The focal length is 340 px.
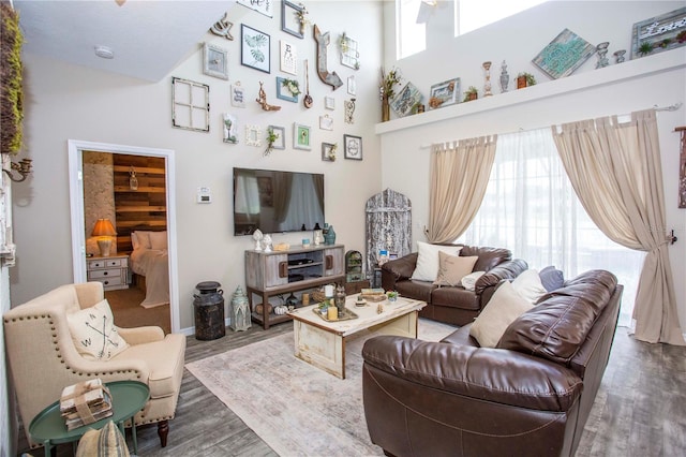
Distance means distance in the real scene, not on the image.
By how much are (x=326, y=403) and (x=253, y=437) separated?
21.4 inches

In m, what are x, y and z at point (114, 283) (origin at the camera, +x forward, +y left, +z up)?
(5.83, 3.94, -0.95)

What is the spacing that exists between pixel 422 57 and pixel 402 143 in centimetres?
140

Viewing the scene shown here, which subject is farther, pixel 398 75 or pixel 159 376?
pixel 398 75

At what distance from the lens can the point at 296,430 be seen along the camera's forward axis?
2133mm

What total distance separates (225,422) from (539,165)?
4419 mm

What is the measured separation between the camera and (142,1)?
217cm

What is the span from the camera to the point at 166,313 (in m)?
4.48

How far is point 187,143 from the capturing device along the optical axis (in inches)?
150

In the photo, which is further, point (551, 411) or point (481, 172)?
point (481, 172)

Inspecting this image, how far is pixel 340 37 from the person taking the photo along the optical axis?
17.5ft

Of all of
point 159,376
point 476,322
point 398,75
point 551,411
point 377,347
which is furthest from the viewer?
point 398,75

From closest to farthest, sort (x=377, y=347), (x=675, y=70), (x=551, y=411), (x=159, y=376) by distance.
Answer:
1. (x=551, y=411)
2. (x=377, y=347)
3. (x=159, y=376)
4. (x=675, y=70)

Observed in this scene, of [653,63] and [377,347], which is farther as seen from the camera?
[653,63]

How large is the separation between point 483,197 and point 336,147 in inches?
92.0

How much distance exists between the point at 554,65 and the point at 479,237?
238cm

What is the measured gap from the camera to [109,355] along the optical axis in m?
2.20

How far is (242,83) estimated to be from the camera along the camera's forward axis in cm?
420

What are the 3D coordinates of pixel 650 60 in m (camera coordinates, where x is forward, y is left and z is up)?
(3.49, -3.17, 1.73)

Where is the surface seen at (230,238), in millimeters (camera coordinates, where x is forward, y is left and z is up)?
(4199, 1390, -126)

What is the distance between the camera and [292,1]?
464 cm

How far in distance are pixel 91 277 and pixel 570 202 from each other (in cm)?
729

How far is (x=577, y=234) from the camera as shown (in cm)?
407
